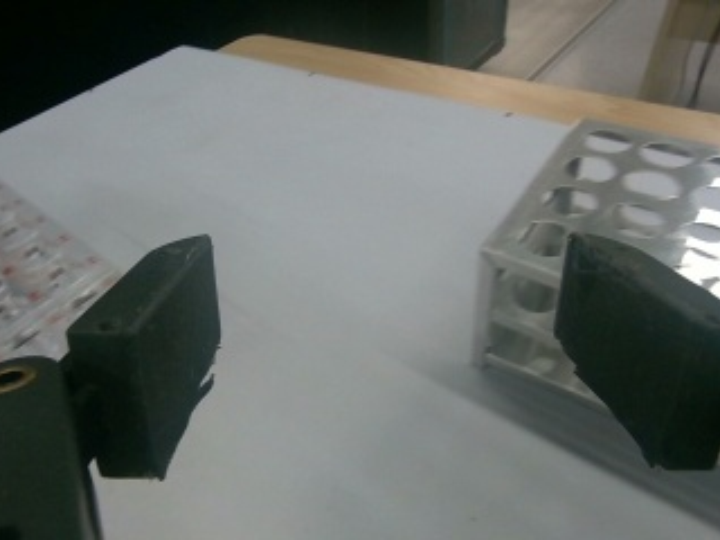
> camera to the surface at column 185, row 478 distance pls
That's 19.9 centimeters.
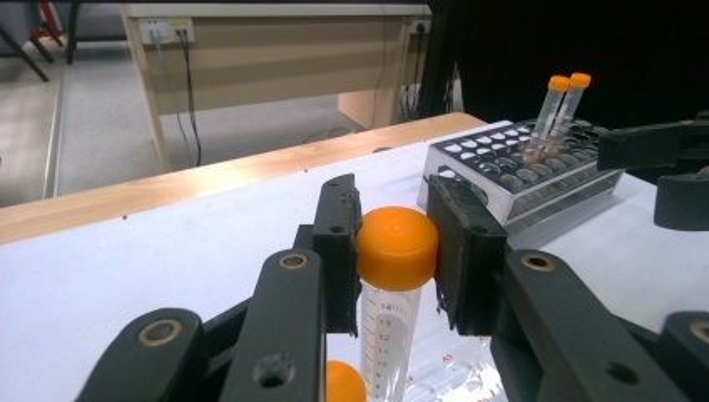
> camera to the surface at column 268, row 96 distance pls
That's 158.3 centimeters.
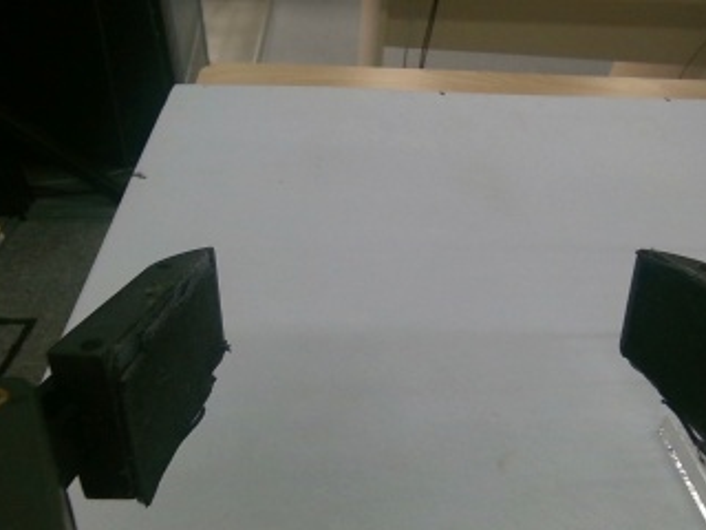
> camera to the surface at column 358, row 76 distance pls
That's 43.6 centimeters.
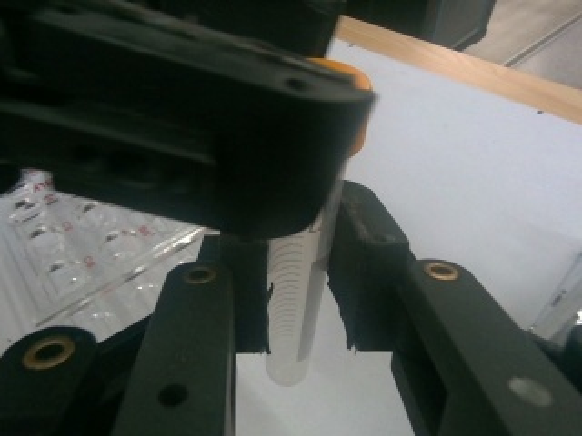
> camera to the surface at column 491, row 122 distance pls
That's 33.1 centimeters.
